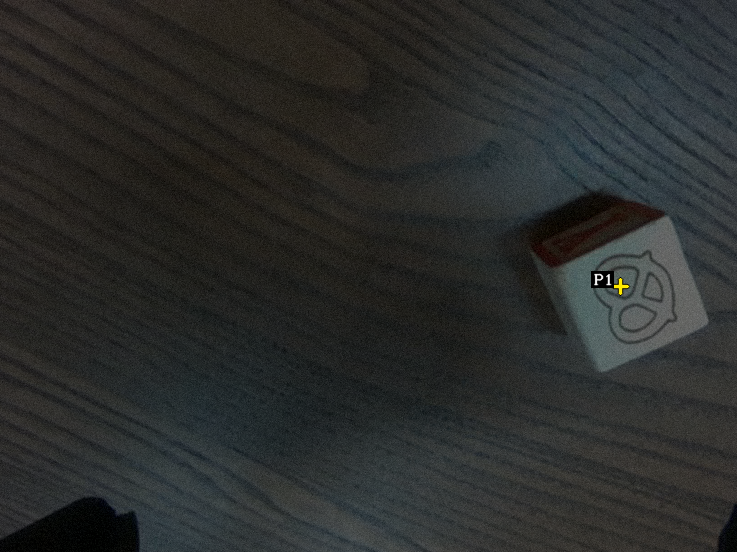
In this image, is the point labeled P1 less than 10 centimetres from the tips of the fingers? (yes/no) Yes.
